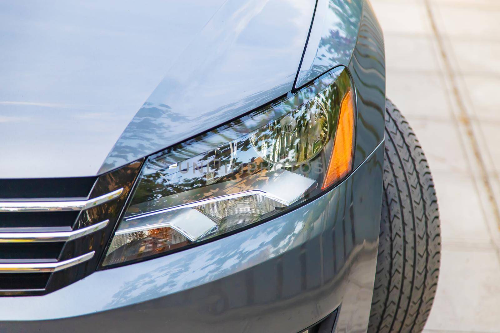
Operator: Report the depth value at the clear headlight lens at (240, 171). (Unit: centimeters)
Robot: 136.5 centimeters
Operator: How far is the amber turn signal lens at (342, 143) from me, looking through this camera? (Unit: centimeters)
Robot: 142.8 centimeters
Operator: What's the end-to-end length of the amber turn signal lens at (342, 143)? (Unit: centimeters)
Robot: 17.9 centimeters
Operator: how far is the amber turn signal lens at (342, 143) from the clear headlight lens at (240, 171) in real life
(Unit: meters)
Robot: 0.210 meters
